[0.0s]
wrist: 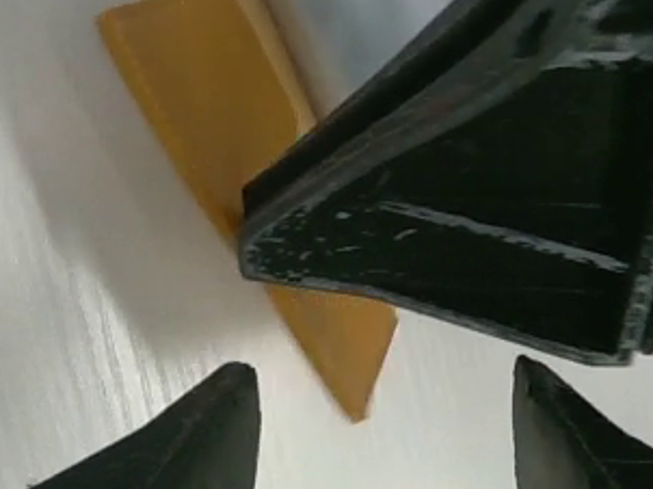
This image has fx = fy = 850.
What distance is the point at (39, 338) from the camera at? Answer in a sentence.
I'd estimate 8.1 inches.

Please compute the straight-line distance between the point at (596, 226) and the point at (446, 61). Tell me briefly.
Around 1.6 inches, point to point.

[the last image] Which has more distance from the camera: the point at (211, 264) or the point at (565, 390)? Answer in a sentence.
I'd go with the point at (211, 264).

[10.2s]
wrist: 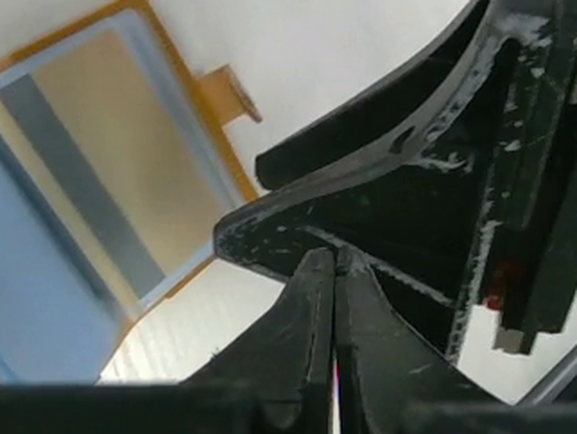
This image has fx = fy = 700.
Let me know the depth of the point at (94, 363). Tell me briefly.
Roughly 9.4 inches from the viewpoint.

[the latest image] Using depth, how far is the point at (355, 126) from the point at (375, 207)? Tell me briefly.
approx 1.9 inches

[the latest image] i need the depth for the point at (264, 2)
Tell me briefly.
11.9 inches or so.

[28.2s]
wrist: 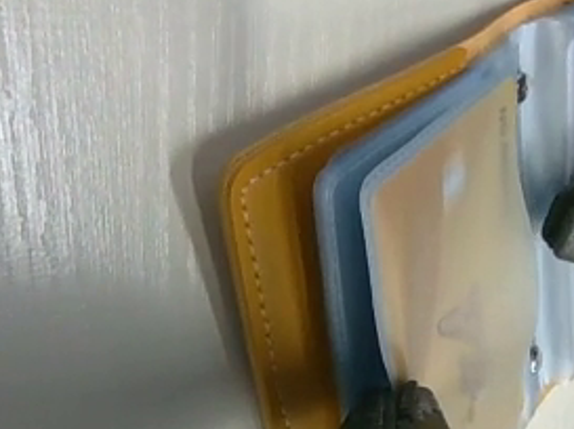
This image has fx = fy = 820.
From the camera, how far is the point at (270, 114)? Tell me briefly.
5.2 inches from the camera.

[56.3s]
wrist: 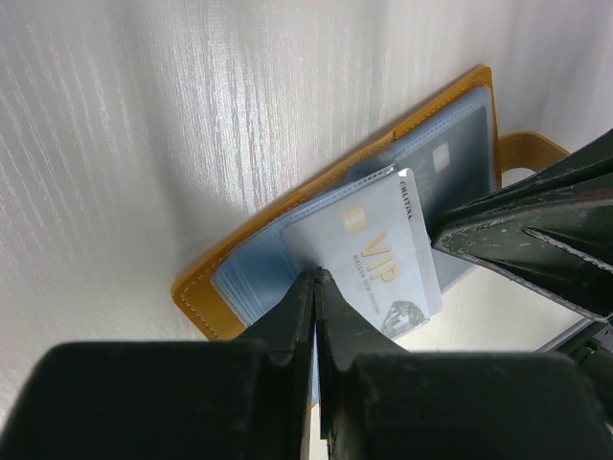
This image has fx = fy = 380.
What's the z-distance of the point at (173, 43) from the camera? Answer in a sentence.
It's roughly 3.8 inches from the lens.

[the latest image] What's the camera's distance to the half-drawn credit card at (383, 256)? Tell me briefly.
Roughly 6.3 inches from the viewpoint.

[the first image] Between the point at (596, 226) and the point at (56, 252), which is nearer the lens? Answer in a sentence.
It's the point at (596, 226).

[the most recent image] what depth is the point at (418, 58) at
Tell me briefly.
Somewhere near 5.5 inches.

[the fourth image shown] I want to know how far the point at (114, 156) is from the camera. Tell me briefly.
About 4.0 inches from the camera.

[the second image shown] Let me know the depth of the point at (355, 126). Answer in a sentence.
I'd estimate 8.7 inches.

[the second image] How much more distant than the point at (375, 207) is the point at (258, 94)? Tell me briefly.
About 4.7 inches further away.

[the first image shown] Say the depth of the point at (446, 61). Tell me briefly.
Looks like 6.2 inches.

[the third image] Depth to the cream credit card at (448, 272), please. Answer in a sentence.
I'd estimate 6.0 inches.

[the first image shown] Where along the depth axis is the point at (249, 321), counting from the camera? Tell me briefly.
Roughly 9.4 inches from the viewpoint.

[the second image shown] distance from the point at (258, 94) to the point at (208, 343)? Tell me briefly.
roughly 4.2 inches

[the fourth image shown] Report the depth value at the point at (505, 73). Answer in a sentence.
That's 6.6 inches.

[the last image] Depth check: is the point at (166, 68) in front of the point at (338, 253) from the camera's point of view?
yes

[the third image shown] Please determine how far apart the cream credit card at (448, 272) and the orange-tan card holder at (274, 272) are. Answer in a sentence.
That's roughly 1.5 inches.

